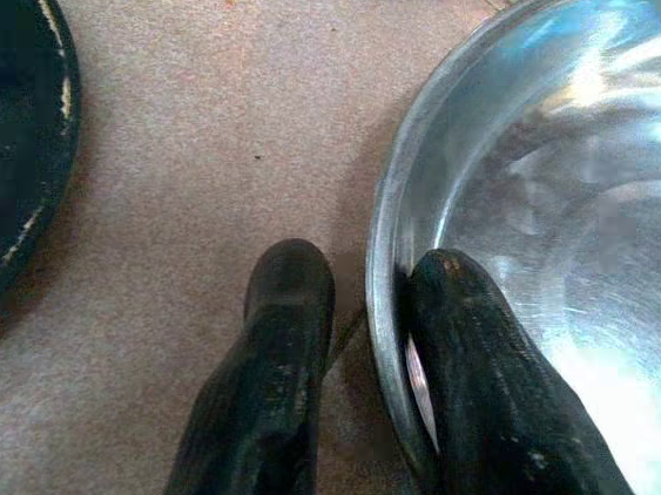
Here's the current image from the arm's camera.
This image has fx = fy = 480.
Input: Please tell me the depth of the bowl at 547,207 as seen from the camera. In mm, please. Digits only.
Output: 121
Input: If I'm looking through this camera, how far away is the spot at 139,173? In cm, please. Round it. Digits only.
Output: 11
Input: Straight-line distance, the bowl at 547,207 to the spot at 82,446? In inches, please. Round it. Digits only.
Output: 5
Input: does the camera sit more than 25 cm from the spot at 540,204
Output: no
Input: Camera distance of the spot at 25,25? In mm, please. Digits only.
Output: 100
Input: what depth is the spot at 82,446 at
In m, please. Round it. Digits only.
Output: 0.08
